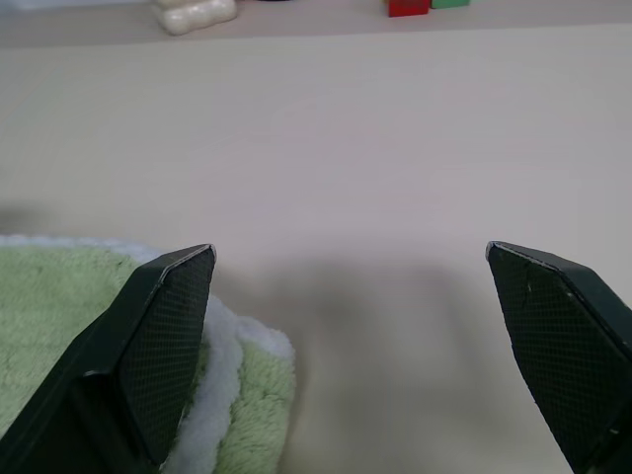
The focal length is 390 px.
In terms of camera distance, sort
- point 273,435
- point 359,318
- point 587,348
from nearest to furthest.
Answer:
point 587,348 → point 273,435 → point 359,318

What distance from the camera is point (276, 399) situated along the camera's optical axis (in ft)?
0.33

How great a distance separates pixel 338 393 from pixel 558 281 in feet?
0.23

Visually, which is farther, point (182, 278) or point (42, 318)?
point (42, 318)

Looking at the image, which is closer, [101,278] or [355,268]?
[101,278]

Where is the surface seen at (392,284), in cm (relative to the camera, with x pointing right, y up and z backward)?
(2.9, -1.8, -14.5)

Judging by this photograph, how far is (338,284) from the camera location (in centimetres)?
15.0

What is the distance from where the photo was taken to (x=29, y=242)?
11.9 cm

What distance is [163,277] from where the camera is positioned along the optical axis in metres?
0.07

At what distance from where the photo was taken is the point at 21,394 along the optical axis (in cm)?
10.7

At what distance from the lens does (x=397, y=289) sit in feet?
0.47

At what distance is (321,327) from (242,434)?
50mm

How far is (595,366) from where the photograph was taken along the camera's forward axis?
0.207ft

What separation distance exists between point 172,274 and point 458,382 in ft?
0.28

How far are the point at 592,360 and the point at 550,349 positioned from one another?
1.1cm

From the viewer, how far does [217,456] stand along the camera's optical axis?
89mm

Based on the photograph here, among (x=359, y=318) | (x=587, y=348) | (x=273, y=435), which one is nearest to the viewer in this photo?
(x=587, y=348)

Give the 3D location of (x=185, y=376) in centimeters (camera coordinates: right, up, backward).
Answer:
(-2.6, -2.8, -7.7)

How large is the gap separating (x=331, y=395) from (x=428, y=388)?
2.8 cm

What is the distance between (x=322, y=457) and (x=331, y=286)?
0.06 metres

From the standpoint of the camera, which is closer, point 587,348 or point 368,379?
point 587,348

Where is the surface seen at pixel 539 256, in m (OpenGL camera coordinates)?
(0.048, -0.004, -0.084)

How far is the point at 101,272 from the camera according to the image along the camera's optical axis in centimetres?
11.1
